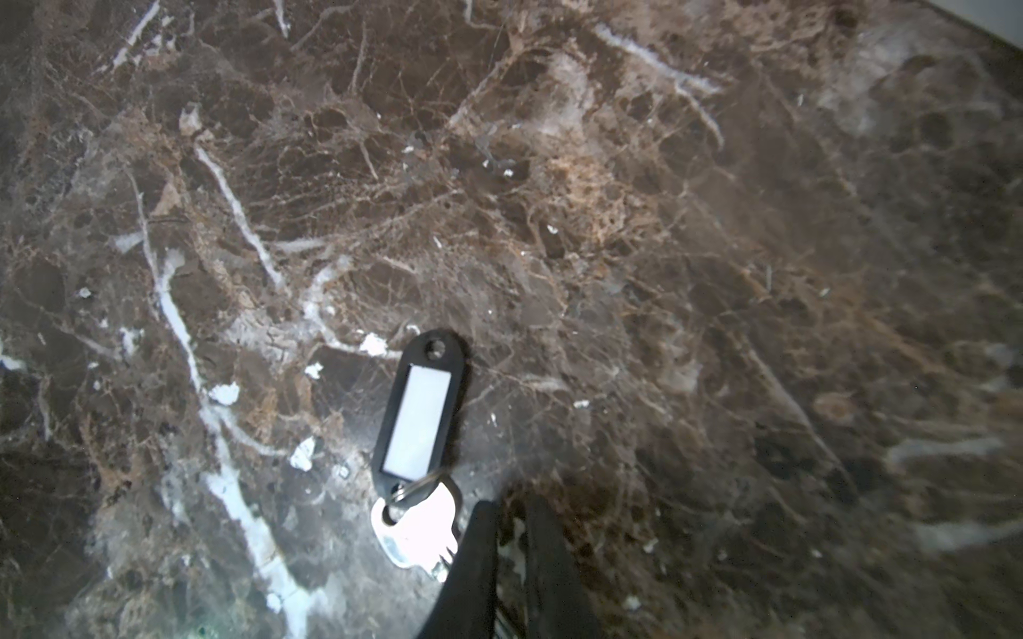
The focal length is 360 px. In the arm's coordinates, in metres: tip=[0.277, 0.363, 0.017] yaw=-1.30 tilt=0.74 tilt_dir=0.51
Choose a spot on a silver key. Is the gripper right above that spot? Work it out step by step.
Silver key: at (421, 531)
Where the gripper would land: (511, 514)
Offset right in the image ~ -0.026 m
Offset up in the image ~ -0.005 m
Image right, in the arm's axes = (cos(yaw), sin(yaw)) = (cos(-1.30), sin(-1.30)) = (0.267, -0.964)
Image up, in the arm's axes = (-sin(yaw), cos(yaw)) = (0.964, 0.267)
Move = offset right * image right + offset up * image up = -0.026 * (0.267, -0.964) + (-0.005) * (0.964, 0.267) = (-0.012, 0.024) m
New position = tip + move = (0.277, 0.363) + (-0.012, 0.024) = (0.265, 0.387) m
Length of the move = sqrt((-0.012)**2 + 0.024**2) = 0.027 m
Lined up (within 0.02 m)? 0.027 >= 0.02, so no
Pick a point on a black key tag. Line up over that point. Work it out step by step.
Black key tag: at (421, 414)
Where the gripper would land: (511, 514)
Offset right in the image ~ -0.027 m
Offset up in the image ~ 0.025 m
Image right, in the arm's axes = (cos(yaw), sin(yaw)) = (cos(-1.30), sin(-1.30)) = (0.267, -0.964)
Image up, in the arm's axes = (-sin(yaw), cos(yaw)) = (0.964, 0.267)
Move = offset right * image right + offset up * image up = -0.027 * (0.267, -0.964) + 0.025 * (0.964, 0.267) = (0.017, 0.033) m
New position = tip + move = (0.277, 0.363) + (0.017, 0.033) = (0.294, 0.396) m
Length of the move = sqrt(0.017**2 + 0.033**2) = 0.037 m
Lined up before moving (within 0.02 m)? 0.037 >= 0.02, so no
